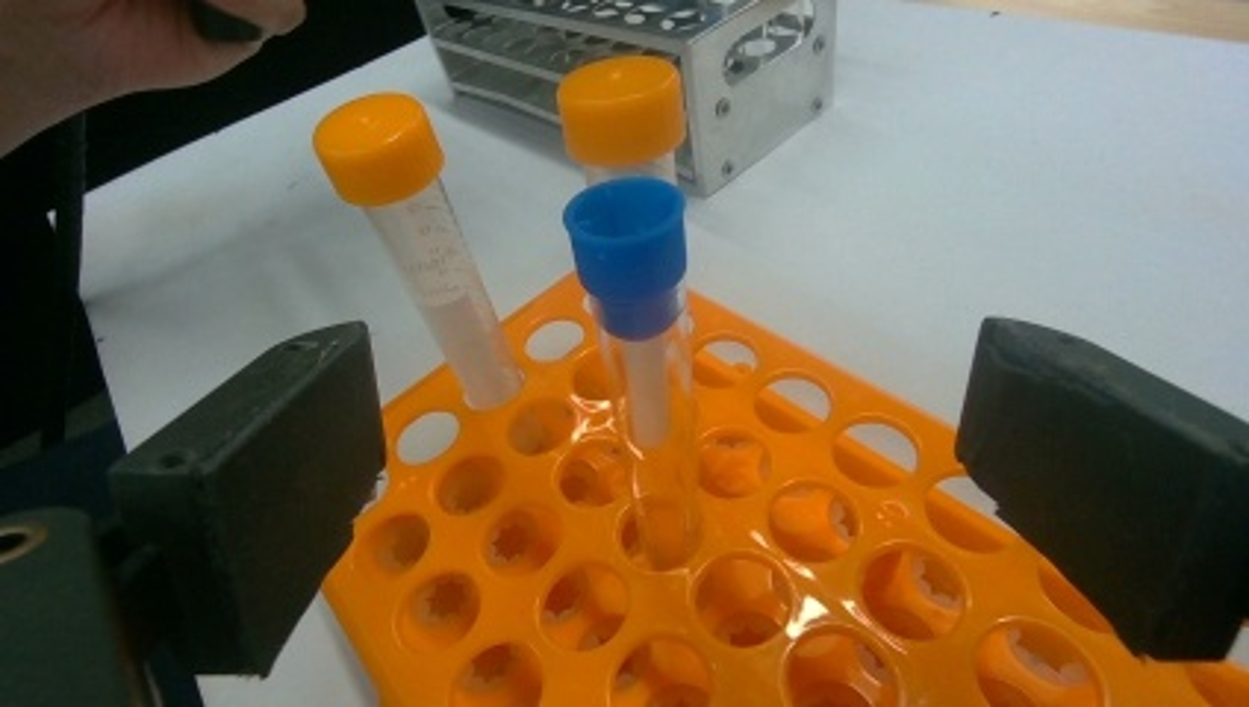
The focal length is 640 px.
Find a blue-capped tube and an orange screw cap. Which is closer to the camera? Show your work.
Blue-capped tube: pixel (625, 213), depth ≈ 8.8 cm
Orange screw cap: pixel (375, 139), depth ≈ 11.0 cm
Depths: 8.8 < 11.0
Closer: blue-capped tube
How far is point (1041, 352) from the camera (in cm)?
7.7
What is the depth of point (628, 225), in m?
0.087
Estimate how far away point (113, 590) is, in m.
0.053
